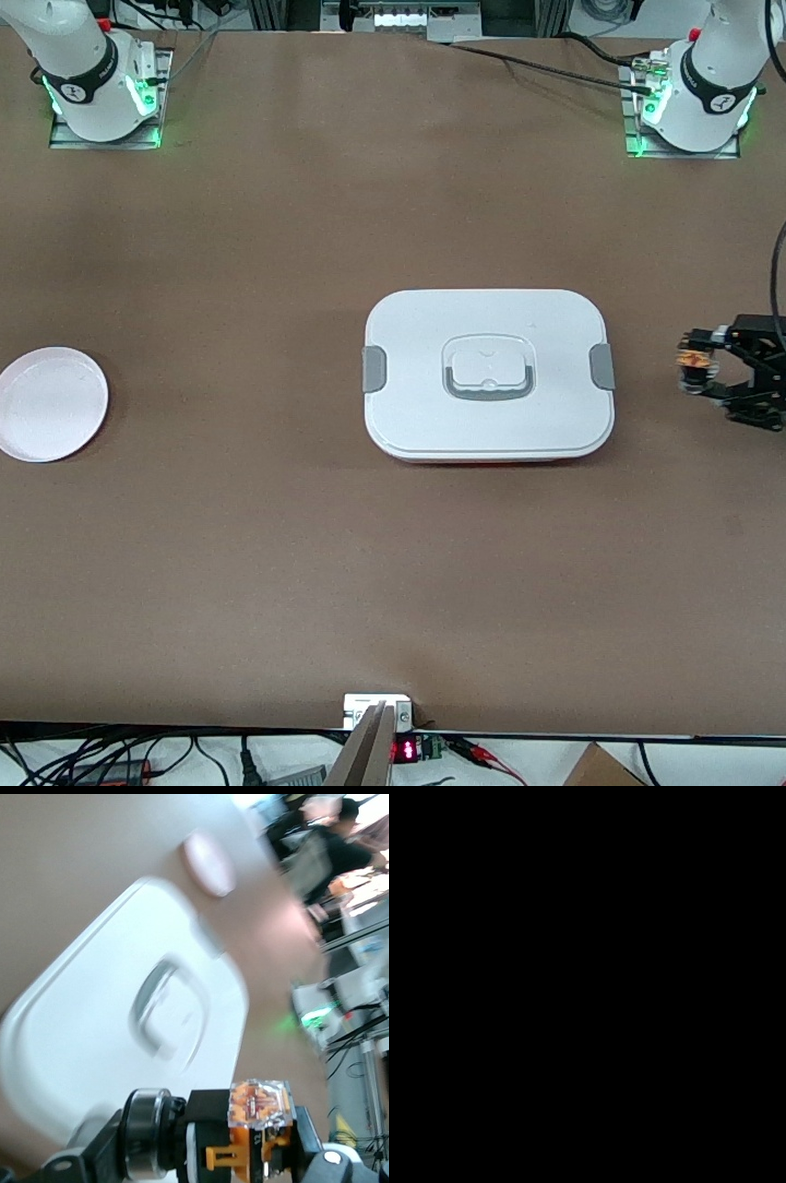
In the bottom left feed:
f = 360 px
Q: the switch located at (250, 1134) further than 26 centimeters from cam
True or false?
A: False
Q: Is the separation between the spot at (159, 934) and the camera under 25 centimeters? True or false?
A: False
Q: What's the range from the camera to the spot at (192, 1116)?
A: About 13.0 centimeters.
Q: Would the spot at (240, 1023) be farther from the viewpoint than the spot at (186, 1151)? True or false?
A: True
Q: If I'm looking through this camera, how far away is the spot at (78, 1098)?
A: 28.0 centimeters or so.
Q: please estimate depth for the spot at (164, 1153)
A: 13.3 centimeters from the camera.
